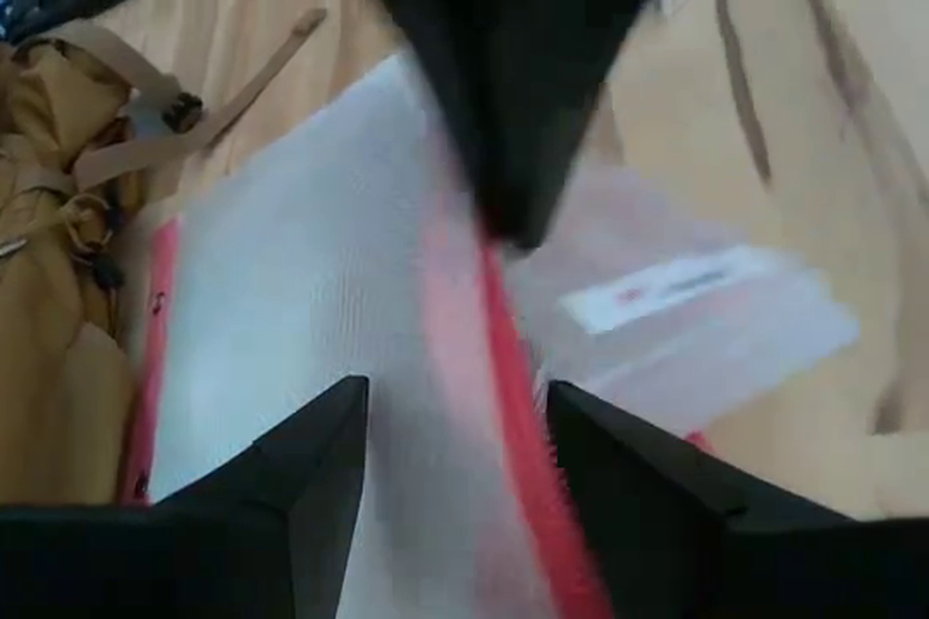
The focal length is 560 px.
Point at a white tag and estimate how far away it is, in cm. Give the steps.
Pixel: (673, 282)
Edge pixels: (665, 263), (679, 304)
Apparent size = √((679 − 665)² + (304 − 263)²) = 43 px
Physical size ≈ 1.7 cm
Depth = focal length × physical size / apparent size = 560 × 1.7 / 43 = 22.1 cm
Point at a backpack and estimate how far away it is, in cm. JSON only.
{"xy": [0, 155], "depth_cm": 31.6}
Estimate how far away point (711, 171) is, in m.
0.218
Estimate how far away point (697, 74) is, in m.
0.240
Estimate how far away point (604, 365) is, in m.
0.202
